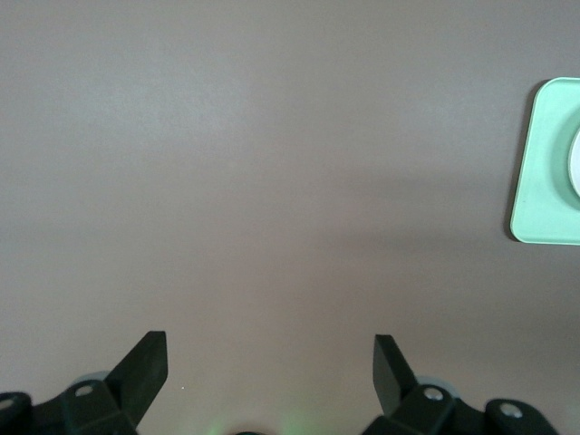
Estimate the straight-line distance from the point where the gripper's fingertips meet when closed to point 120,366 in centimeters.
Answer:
6.7

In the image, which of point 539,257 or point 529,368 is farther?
point 529,368

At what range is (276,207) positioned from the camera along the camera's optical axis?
58.5 centimetres

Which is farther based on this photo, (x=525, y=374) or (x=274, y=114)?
(x=525, y=374)

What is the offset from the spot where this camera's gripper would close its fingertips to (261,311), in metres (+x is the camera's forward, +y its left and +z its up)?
(0.461, 0.046, -0.098)

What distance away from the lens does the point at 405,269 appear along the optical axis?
2.006ft

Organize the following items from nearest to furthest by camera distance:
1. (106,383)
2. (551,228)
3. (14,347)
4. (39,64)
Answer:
(106,383) < (39,64) < (551,228) < (14,347)

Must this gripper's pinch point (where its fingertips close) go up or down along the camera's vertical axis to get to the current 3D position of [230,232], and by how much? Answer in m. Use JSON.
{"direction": "up", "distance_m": 0.044}

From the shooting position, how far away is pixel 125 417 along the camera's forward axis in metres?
0.088

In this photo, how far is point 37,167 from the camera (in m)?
0.567

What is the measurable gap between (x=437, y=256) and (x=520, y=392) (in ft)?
1.084

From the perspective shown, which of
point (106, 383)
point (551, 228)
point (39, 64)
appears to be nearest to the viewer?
point (106, 383)

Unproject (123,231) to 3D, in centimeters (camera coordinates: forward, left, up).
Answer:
(59.2, 28.6, -1.7)

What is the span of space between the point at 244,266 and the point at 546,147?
535mm

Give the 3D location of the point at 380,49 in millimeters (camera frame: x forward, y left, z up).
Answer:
(534, -134, 263)

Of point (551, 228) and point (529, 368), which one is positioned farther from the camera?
point (529, 368)

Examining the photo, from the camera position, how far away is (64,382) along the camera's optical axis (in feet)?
2.144

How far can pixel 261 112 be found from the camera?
1.813 feet

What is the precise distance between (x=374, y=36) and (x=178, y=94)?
314 mm

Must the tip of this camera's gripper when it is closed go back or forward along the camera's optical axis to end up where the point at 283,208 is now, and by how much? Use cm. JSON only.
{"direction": "forward", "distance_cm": 42.2}

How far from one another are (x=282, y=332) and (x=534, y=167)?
51.0 centimetres

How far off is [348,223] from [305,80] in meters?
0.239

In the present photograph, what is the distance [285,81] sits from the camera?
21.38 inches

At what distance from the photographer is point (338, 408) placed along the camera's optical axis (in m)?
0.668

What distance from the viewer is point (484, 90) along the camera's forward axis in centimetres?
54.9

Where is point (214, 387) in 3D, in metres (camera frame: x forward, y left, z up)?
(0.658, 0.148, -0.313)

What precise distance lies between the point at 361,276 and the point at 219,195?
28.0 centimetres
